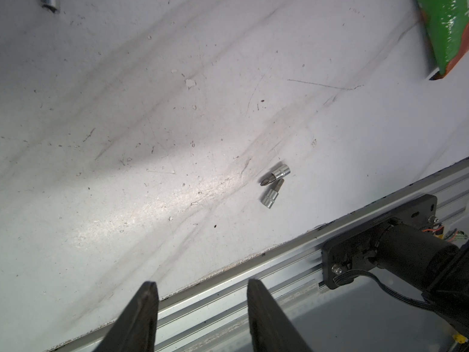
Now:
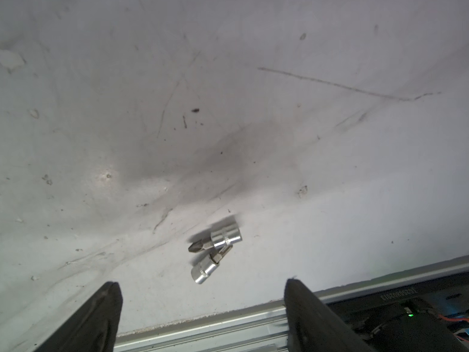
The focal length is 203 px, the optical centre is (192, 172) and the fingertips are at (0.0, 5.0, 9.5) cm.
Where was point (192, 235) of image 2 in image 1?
[260, 177]
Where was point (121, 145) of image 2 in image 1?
[229, 121]
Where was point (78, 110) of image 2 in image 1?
[213, 104]
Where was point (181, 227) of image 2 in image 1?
[255, 171]
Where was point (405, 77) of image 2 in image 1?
[347, 79]
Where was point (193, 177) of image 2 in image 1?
[261, 137]
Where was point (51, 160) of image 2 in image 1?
[197, 132]
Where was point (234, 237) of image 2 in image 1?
[286, 170]
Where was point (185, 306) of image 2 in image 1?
[256, 240]
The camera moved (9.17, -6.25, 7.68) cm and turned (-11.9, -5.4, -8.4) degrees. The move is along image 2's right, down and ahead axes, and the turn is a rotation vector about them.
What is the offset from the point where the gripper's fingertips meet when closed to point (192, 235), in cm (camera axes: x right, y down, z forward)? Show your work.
In image 1: (260, 177)
Lens distortion: small
With the camera's turn undone = (260, 177) rotated by (11.9, 5.4, 8.4) degrees = (285, 146)
Parallax in x = 285 - 192 = 93 px
Pixels from centre = 285 - 192 = 93 px
Depth = (focal length * move right - pixels from centre * move ahead) / parallax = (203 * 9.17 - 93 * 7.68) / 93 = (1861.51 - 714.24) / 93 = 1147.27 / 93 = 12.3 cm
Right of the camera ~ -0.1 cm
Down from the camera ~ 3.6 cm
From the fingertips = (right, down, depth) - fingertips = (-0.1, 3.6, 12.3) - (0.0, 5.0, 9.5) = (-0.1, -1.4, 2.8) cm
Between the fingers? no
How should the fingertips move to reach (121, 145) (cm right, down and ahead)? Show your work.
In image 1: (229, 121)
Lens distortion: small
With the camera's turn undone = (229, 121) rotated by (11.9, 5.4, 8.4) degrees = (264, 79)
Parallax in x = 264 - 121 = 143 px
Pixels from centre = 264 - 192 = 72 px
Depth = (focal length * move right - pixels from centre * move ahead) / parallax = (203 * 9.17 - 72 * 7.68) / 143 = (1861.51 - 552.96) / 143 = 1308.55 / 143 = 9.2 cm
Right of the camera = (x - centre x) * depth / focal length = (121 - 192) * 9.2 / 203 = -3.2 cm
Down from the camera = (y - centre y) * depth / focal length = (145 - 172) * 9.2 / 203 = -1.2 cm
From the fingertips = (right, down, depth) - fingertips = (-3.2, -1.2, 9.2) - (0.0, 5.0, 9.5) = (-3.2, -6.2, -0.3) cm
Between the fingers? no
